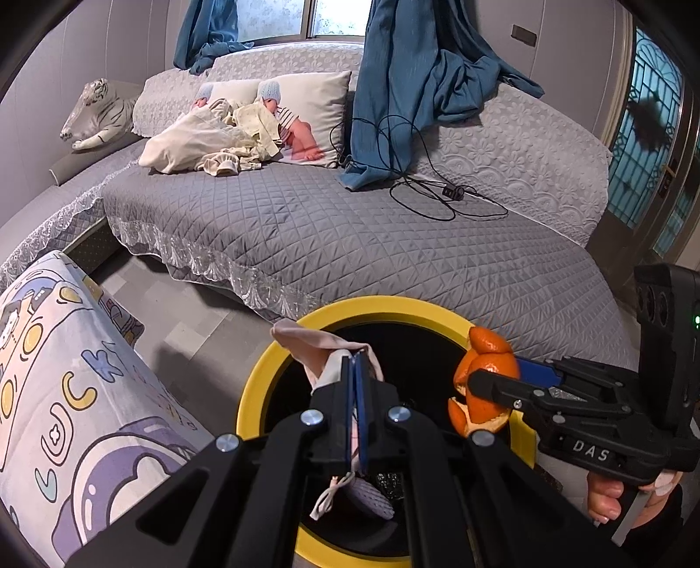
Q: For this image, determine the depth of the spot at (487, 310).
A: 0.456 meters
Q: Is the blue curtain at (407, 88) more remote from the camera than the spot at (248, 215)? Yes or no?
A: yes
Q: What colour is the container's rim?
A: Yellow.
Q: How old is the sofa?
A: Can't tell from the photo.
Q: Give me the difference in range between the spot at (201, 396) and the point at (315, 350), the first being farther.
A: 0.527 meters
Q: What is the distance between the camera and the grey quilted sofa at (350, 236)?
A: 0.521 meters
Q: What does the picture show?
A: A black gripper is held over a yellow-rimmed black container with cloth items in it, in a room with a grey quilted sofa, blue curtains and a cartoon-printed fabric, while a hand holds another black gripper marked DAS with an orange peel-like object in its jaws.
